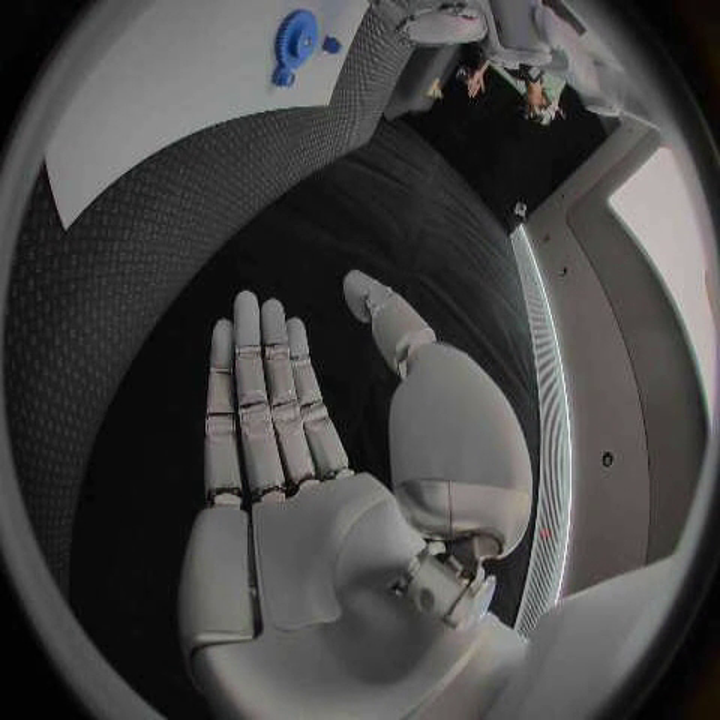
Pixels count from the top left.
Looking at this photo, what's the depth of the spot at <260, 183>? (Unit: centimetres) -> About 24.7 cm.
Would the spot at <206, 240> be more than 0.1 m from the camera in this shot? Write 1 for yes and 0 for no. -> 1
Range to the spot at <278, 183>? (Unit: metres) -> About 0.292 m.
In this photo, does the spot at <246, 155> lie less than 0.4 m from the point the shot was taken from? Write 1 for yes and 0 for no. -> 1
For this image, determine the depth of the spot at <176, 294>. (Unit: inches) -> About 7.8 in.
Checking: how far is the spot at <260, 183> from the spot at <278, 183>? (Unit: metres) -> About 0.056 m.
